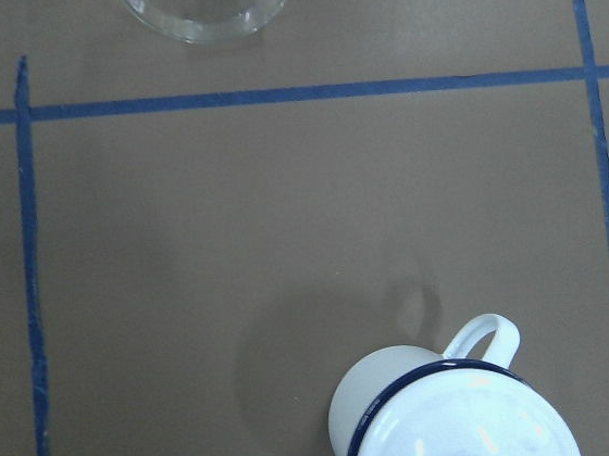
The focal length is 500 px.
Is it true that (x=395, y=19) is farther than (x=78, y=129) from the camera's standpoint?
Yes

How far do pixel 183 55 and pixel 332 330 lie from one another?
0.699 feet

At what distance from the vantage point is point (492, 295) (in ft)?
1.163

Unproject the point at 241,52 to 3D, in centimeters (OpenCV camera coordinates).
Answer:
(-4.3, -12.1, 35.0)

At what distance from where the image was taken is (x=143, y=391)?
0.326 meters

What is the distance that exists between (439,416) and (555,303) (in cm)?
17.5

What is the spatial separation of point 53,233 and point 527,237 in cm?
32.5

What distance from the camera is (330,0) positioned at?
0.359m

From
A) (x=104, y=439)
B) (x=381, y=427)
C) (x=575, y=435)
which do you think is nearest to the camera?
(x=381, y=427)

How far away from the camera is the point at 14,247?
32.6 centimetres

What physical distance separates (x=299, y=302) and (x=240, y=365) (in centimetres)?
5.7

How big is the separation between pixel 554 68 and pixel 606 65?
0.041 meters

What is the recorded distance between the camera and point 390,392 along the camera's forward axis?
0.244m

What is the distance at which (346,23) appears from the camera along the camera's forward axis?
359 millimetres

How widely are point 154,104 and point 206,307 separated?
0.463 feet

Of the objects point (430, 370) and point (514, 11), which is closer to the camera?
point (430, 370)

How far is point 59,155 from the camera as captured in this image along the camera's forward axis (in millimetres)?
333

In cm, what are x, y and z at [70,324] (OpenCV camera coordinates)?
(-15.2, 6.3, 32.5)

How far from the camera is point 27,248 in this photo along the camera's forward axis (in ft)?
1.071

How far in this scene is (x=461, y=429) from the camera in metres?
0.228

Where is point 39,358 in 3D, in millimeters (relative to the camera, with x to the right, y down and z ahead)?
(-171, 85, 322)

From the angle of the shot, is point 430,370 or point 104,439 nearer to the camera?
point 430,370

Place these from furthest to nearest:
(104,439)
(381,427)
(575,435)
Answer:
(575,435)
(104,439)
(381,427)
